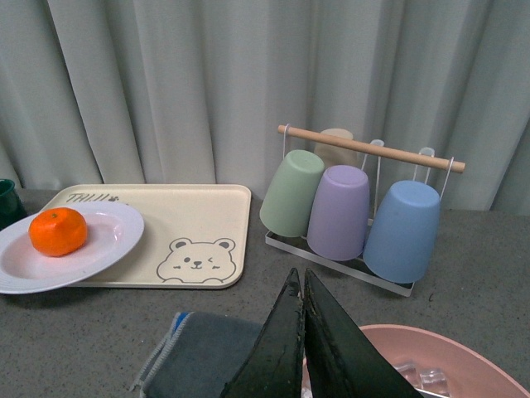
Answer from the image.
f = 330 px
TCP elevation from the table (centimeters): 26.7
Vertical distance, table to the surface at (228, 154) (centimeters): 8.6
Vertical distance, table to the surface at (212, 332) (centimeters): 2.0
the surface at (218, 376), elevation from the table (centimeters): 1.7
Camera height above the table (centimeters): 33.9
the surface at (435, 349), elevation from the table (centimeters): 8.9
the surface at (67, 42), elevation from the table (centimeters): 28.8
